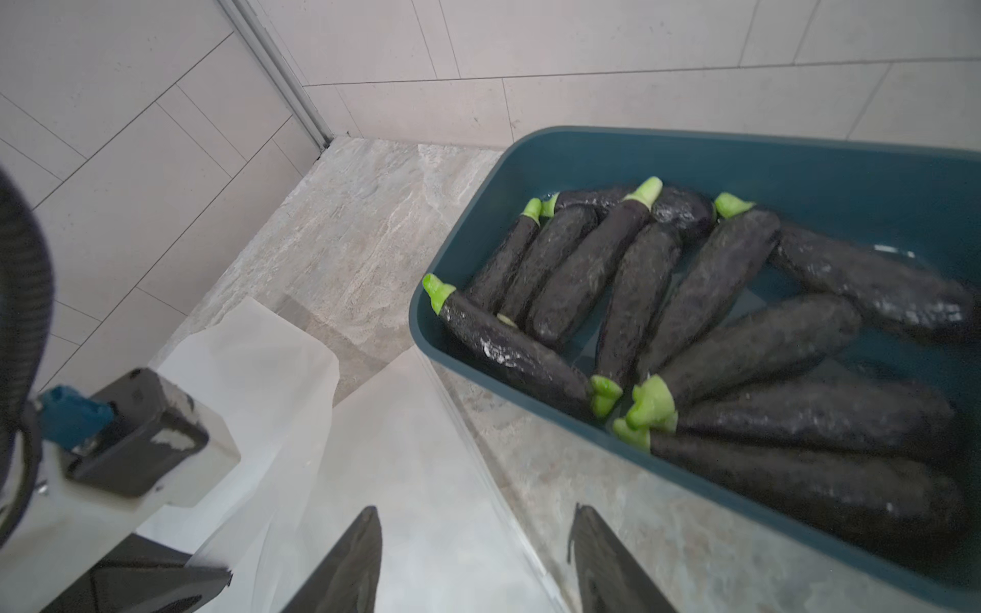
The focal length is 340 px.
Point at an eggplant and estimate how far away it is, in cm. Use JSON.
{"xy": [641, 279], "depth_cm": 26.6}
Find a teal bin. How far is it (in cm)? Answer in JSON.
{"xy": [873, 194], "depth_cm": 24.0}
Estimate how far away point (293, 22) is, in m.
0.490
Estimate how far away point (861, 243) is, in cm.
26.3
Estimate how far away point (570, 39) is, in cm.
34.0
